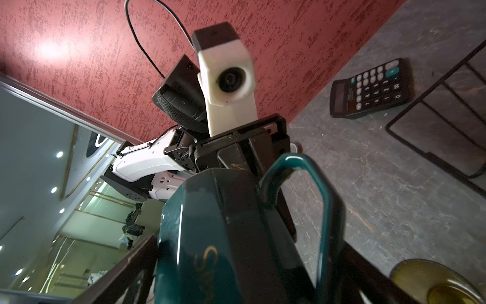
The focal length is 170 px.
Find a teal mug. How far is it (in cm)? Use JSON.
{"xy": [230, 259], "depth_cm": 7.3}
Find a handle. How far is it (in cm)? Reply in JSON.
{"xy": [291, 162], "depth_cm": 9.8}
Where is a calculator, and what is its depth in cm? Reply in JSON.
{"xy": [373, 91], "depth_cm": 38.4}
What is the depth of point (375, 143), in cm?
35.4
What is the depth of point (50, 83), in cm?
57.3
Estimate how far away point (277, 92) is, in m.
0.636
